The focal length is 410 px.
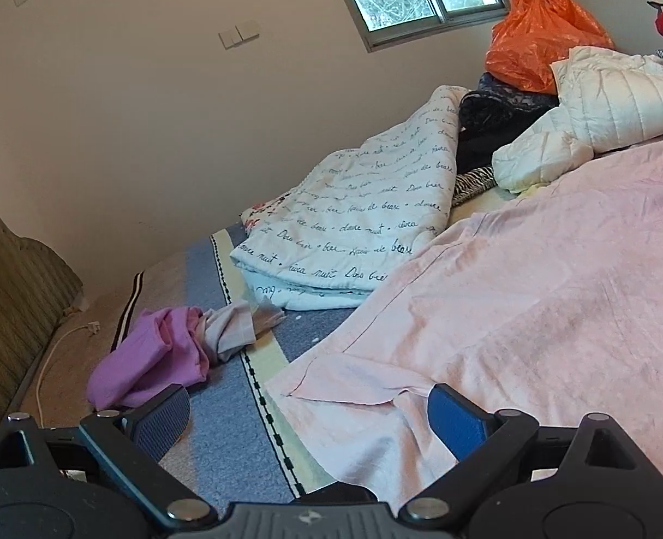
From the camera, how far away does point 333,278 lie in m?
0.627

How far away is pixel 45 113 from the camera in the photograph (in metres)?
1.435

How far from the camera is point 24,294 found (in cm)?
100.2

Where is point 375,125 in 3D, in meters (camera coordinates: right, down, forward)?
(0.221, -0.718, 1.947)

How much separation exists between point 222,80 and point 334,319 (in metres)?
1.503

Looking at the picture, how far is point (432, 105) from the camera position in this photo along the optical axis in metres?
0.989

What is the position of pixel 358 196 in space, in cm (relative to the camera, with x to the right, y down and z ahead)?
(5.9, -15.6, 86.5)

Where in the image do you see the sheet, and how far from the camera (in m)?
[586,300], 0.344 m

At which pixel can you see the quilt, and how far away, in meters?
[362,223], 0.749 meters

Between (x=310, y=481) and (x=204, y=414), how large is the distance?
0.212m

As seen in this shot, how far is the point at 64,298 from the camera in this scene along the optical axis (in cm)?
122.4

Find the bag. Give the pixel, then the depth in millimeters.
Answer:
[542, 42], 817 millimeters

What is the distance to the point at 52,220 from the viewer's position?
1572 millimetres

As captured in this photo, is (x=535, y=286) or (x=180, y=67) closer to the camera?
(x=535, y=286)

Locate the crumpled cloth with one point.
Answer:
(149, 354)

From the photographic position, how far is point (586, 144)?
25.92 inches

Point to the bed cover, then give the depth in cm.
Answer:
(226,419), 47.6 cm

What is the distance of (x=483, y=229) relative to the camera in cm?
57.1

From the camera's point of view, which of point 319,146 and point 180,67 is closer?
point 180,67

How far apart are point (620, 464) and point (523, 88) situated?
3.360 ft

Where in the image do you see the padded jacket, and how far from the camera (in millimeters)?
[613, 97], 617 millimeters

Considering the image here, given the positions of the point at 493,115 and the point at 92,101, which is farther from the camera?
the point at 92,101

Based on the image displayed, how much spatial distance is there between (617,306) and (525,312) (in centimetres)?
9.8
